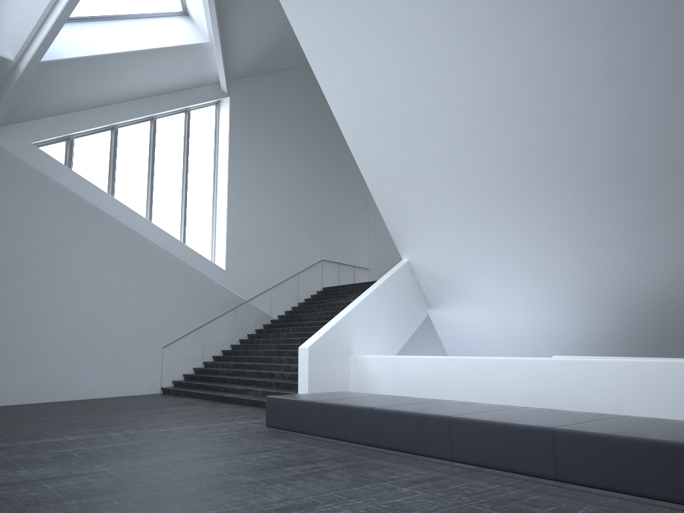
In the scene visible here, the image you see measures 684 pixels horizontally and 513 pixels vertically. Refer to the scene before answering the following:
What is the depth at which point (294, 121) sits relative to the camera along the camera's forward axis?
2265 centimetres

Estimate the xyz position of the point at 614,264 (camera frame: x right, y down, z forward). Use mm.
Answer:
(5228, 160, 11378)

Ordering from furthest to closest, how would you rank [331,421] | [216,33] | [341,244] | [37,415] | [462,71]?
1. [341,244]
2. [216,33]
3. [37,415]
4. [462,71]
5. [331,421]

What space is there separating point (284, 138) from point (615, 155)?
14.5m

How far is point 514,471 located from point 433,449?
963 millimetres

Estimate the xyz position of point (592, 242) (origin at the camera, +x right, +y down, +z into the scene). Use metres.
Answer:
(4.77, -0.27, 11.29)

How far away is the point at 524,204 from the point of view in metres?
11.7

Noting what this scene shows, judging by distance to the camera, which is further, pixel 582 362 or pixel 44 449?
pixel 582 362

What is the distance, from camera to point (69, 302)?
14574mm

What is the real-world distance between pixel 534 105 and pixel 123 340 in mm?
11743

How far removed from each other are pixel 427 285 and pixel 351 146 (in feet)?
16.9

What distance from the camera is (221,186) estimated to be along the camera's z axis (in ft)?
64.1

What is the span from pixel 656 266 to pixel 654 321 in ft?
5.81

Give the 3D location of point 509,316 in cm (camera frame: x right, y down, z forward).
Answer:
(439, 159, 1555)

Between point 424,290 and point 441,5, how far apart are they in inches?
383

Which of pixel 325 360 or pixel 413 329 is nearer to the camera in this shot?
pixel 325 360

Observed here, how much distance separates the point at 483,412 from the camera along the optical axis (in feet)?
20.8

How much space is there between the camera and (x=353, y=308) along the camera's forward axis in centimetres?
1339

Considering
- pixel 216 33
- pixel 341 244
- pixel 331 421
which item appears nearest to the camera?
pixel 331 421

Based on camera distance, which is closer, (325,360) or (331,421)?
(331,421)

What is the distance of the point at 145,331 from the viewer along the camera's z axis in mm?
16283

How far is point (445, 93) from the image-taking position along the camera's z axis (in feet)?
35.5

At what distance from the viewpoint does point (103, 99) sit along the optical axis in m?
15.6
